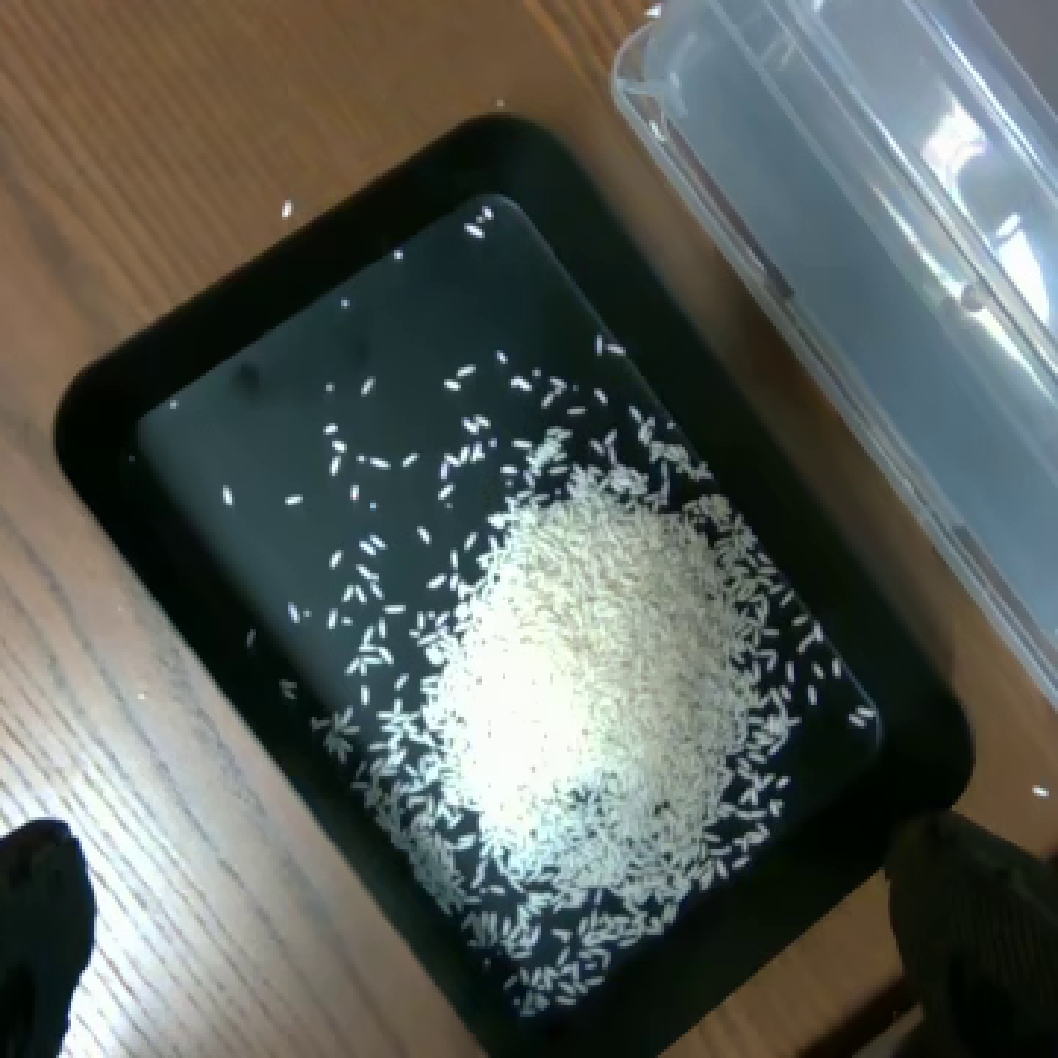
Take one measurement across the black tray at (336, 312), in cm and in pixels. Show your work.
Physical size ≈ 28.7 cm
Edges: (271, 250), (774, 953)
Size in the image = √((774 - 271)² + (953 - 250)²) = 864 px
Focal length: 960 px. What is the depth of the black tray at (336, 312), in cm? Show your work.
Depth = focal length · physical size / size in the image = 960 · 28.7 / 864 = 31.9 cm
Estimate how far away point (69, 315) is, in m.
0.318
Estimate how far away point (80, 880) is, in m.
0.097
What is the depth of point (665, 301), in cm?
32.8
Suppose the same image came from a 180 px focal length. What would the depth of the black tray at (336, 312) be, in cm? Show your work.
Depth = focal length · physical size / size in the image = 180 · 28.7 / 864 = 6.0 cm
